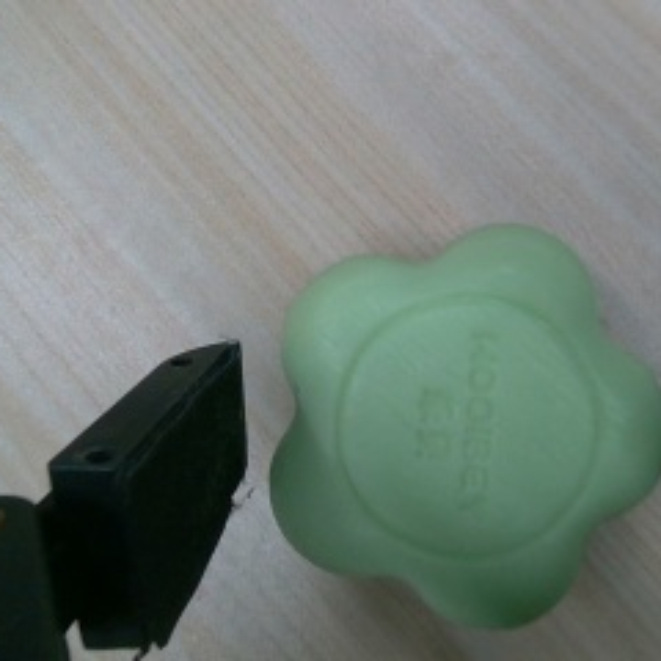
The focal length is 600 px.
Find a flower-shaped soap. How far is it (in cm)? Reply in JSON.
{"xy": [475, 439], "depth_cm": 9.1}
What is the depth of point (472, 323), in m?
0.093
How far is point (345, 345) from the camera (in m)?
0.093
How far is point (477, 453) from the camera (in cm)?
9.1
